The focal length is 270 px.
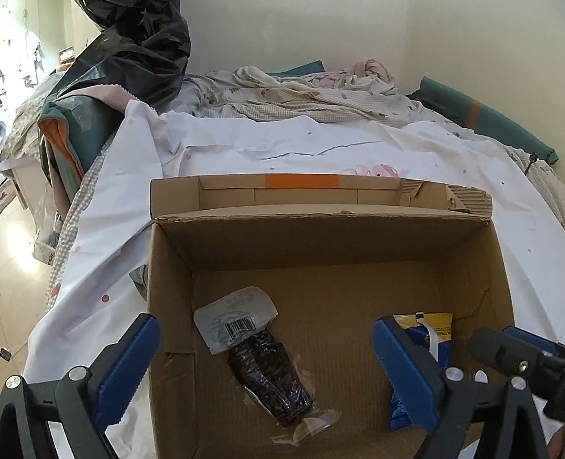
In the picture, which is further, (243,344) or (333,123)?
(333,123)

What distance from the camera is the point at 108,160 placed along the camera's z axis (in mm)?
366

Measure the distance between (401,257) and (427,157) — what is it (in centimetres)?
48.2

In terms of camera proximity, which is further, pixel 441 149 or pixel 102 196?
pixel 441 149

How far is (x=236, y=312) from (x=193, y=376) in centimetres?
7.0

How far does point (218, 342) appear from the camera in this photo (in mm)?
212

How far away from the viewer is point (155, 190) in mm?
161

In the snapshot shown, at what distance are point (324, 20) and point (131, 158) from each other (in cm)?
148.2

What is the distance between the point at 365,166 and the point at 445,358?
0.42 m

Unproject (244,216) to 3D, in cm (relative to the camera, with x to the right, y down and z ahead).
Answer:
(-2.3, -0.8, 15.9)

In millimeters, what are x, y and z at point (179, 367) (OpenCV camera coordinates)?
(-74, 99, 163)

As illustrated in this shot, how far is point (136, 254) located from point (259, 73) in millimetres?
1008

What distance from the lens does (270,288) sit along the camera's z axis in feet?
0.79

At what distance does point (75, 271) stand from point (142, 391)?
0.609ft

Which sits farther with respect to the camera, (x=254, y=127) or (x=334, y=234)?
(x=254, y=127)

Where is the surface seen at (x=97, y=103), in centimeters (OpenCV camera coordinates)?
(-31.6, -22.6, 34.2)

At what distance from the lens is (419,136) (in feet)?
2.30

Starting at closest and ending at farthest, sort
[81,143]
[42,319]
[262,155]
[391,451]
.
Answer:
1. [391,451]
2. [42,319]
3. [81,143]
4. [262,155]

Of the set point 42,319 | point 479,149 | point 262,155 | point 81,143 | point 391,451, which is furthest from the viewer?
point 479,149

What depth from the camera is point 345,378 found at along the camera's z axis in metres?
0.21

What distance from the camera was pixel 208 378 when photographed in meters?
0.20

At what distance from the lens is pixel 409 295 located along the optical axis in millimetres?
253

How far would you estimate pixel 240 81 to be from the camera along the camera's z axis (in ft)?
3.46
